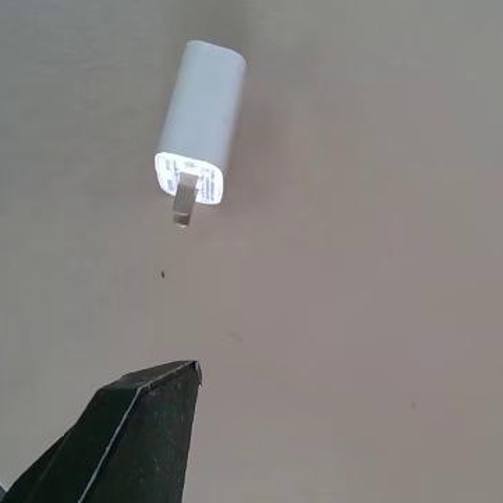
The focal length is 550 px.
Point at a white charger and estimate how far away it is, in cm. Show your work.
Location: (206, 101)
Edge pixels: (180, 223), (214, 45)
Apparent size = sqrt((214 - 180)^2 + (223 - 45)^2) = 181 px
Physical size ≈ 6.8 cm
Depth = focal length * physical size / apparent size = 550 * 6.8 / 181 = 20.7 cm
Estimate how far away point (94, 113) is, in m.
0.215
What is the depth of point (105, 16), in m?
0.222
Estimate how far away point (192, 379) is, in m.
0.101
